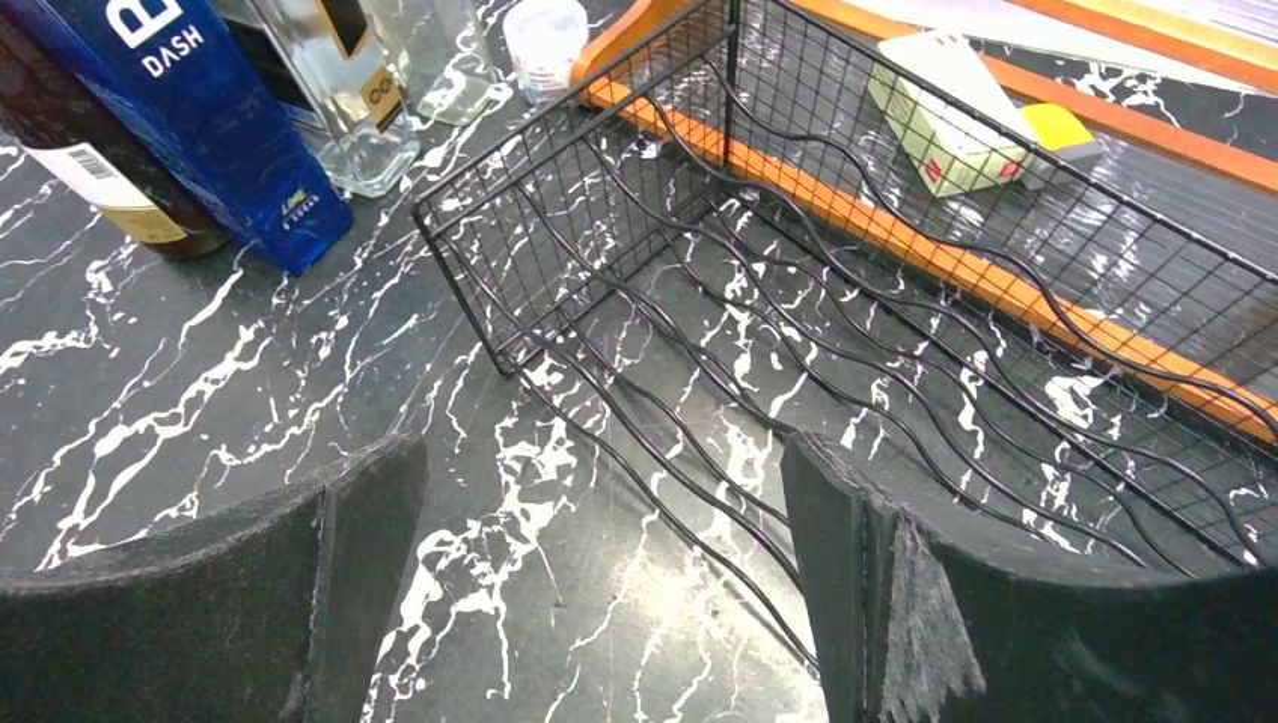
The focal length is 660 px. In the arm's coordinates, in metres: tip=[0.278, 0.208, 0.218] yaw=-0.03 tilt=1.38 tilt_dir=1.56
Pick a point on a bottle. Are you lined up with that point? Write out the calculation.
Bottle: at (68, 131)
Going straight down, the gripper lands at: (655, 599)
Error right in the image ≈ -0.300 m
Error up in the image ≈ 0.221 m
Image right, in the arm's axes = (cos(yaw), sin(yaw)) = (cos(-0.03), sin(-0.03)) = (1.000, -0.030)
Image up, in the arm's axes = (-sin(yaw), cos(yaw)) = (0.030, 1.000)
Move = error right × image right + error up × image up = -0.300 × (1.000, -0.030) + 0.221 × (0.030, 1.000) = (-0.293, 0.230) m
New position = tip + move = (0.278, 0.208) + (-0.293, 0.230) = (-0.015, 0.438) m
Distance to move = √((-0.293)² + 0.230²) = 0.372 m
Lined up (within 0.02 m)? 0.372 ≥ 0.02, so no
